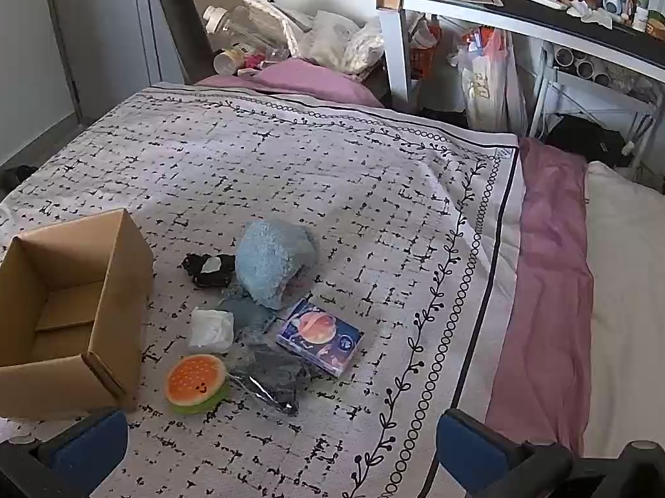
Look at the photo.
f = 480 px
Question: Which side edge of the image is the cardboard box at (52, 346) close to, left or right?
1) left
2) right
Answer: 1

Question: If you rescaled a life-size picture of the cardboard box at (52, 346) to the real size of the light blue plush at (274, 249), would it get bigger?
1) no
2) yes
Answer: 1

Question: To get rid of the cardboard box at (52, 346) with a single half-width crop, which side should I cut away, right or left?
1) left
2) right
Answer: 1

